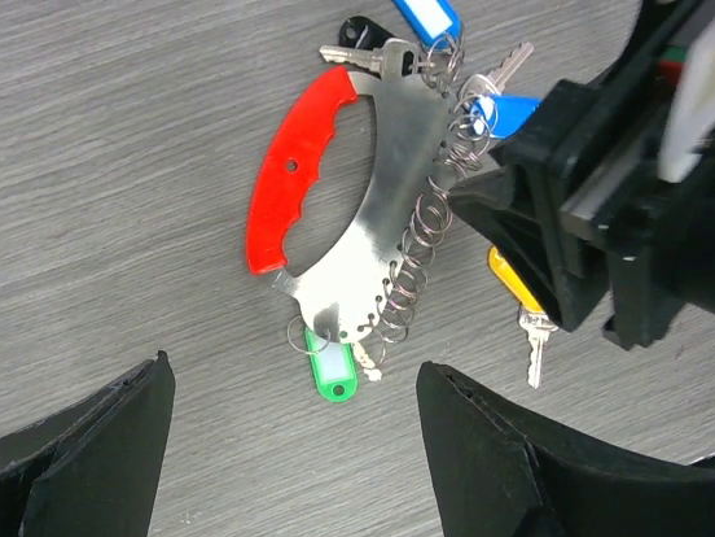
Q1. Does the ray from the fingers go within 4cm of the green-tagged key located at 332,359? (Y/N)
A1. N.

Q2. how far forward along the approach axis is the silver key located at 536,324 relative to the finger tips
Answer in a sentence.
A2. Depth-wise, along the approach, the silver key located at 536,324 lies in front of the fingers by 9.7cm.

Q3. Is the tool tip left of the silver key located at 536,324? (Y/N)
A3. Y.

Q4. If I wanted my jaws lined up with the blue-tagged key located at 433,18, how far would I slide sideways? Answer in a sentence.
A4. Seen from the wrist camera, the blue-tagged key located at 433,18 is offset from the fingertips by 7.1cm to the right.

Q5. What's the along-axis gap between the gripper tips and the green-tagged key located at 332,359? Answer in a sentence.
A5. Counting only the direction the gripper points, the green-tagged key located at 332,359 is ahead of the jaw tips by 7.4cm.

